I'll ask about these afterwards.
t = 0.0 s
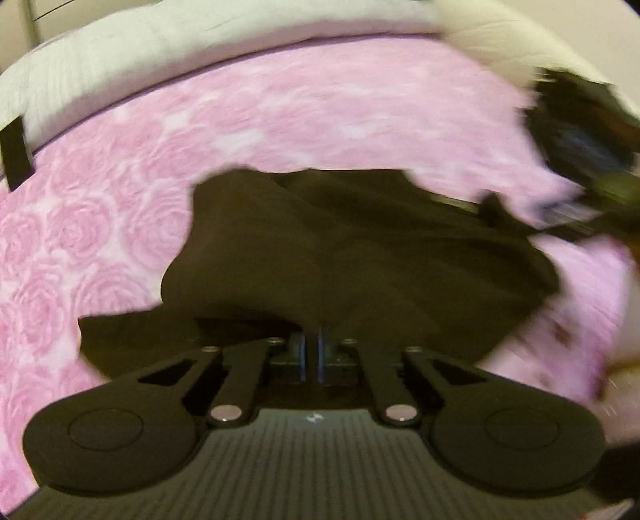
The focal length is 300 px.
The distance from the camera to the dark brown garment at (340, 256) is 10.7 inches.
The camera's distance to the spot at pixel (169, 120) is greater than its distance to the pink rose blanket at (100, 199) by 3.3 inches.
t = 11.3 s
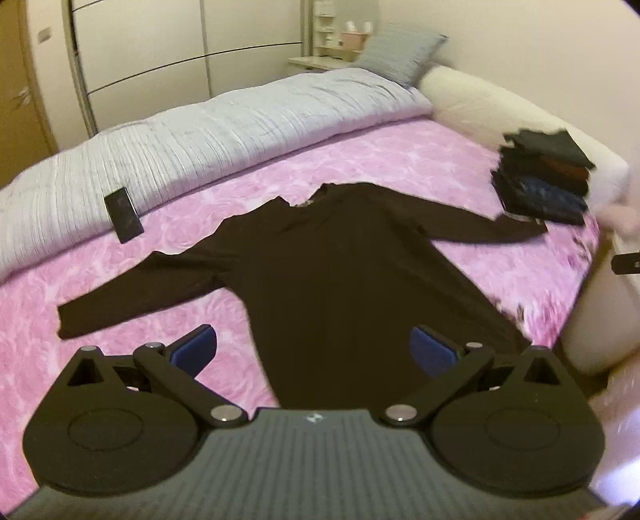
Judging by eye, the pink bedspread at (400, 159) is 34.0 inches from the camera.
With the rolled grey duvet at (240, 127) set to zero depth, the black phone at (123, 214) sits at -7.3 inches.
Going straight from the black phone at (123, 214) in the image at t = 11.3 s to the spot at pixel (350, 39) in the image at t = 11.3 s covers 63.7 inches.
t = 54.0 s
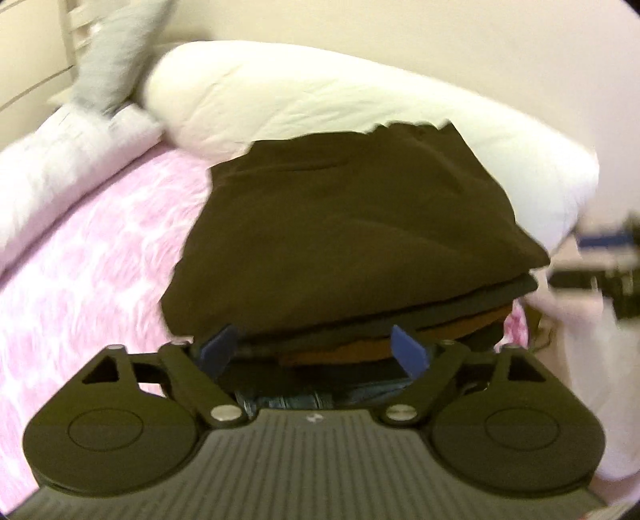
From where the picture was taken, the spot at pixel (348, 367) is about 9.0 inches away.
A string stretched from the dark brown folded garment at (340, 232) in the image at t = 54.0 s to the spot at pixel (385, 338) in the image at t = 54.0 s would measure 3.4 inches.
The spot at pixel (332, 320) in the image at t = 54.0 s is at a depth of 7.5 inches.
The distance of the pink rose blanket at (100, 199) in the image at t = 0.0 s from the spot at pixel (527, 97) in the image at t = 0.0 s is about 43.1 inches.
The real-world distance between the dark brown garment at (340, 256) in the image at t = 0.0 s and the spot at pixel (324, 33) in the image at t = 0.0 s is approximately 25.8 inches.
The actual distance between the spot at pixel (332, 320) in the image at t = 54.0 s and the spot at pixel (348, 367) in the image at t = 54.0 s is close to 2.5 inches.
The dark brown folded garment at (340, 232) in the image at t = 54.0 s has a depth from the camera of 8.7 inches.
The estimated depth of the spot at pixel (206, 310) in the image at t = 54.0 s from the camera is 6.8 inches.
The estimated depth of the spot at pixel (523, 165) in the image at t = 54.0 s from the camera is 14.2 inches.
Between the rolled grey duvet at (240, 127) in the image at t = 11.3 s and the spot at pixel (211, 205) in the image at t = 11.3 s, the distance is 11.1 inches.
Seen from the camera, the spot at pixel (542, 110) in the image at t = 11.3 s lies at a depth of 32.4 inches.
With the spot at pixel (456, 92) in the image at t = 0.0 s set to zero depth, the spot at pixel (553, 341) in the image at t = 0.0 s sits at -11.2 inches.
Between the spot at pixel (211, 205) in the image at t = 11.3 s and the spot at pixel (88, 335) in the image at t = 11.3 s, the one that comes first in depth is the spot at pixel (88, 335) in the image at t = 11.3 s.
